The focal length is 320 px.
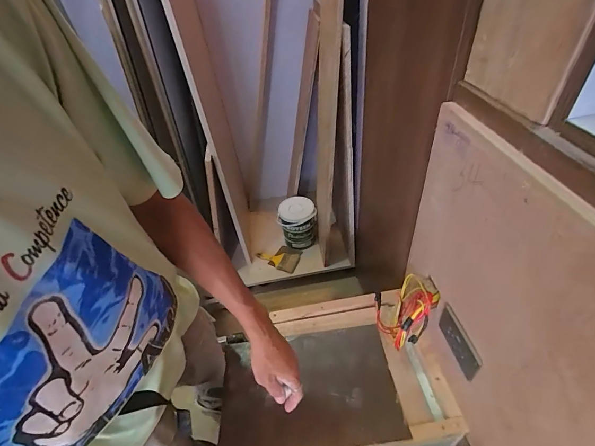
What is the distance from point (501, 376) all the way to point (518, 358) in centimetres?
7.8

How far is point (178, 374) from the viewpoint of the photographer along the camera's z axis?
1.663 feet

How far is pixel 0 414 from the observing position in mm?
211

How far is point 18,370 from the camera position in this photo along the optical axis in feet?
0.670

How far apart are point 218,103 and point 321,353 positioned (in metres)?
1.306

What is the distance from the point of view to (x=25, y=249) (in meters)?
0.189

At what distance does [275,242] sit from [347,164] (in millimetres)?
816

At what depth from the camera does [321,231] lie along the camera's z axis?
1.644 metres

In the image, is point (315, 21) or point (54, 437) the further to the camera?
point (315, 21)

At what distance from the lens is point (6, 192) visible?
0.567 feet

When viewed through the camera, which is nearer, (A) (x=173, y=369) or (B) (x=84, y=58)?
(B) (x=84, y=58)

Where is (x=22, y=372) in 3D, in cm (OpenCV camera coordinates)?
(-17.9, 9.7, 20.7)

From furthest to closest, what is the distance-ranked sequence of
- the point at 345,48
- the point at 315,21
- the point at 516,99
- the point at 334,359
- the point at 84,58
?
the point at 315,21
the point at 345,48
the point at 334,359
the point at 516,99
the point at 84,58

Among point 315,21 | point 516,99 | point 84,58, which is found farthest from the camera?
point 315,21

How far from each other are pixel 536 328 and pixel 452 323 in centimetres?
21.8

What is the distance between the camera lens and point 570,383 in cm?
36.9

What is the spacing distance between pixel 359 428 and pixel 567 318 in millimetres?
473

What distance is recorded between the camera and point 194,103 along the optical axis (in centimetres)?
107.0

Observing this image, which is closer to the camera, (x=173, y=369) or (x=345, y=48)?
(x=173, y=369)

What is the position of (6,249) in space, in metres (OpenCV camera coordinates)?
(-0.165, 0.015, 0.180)

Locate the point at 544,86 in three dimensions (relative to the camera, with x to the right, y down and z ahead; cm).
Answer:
(29.0, -16.0, 37.2)

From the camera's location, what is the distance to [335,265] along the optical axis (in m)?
1.603

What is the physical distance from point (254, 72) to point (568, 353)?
5.062ft
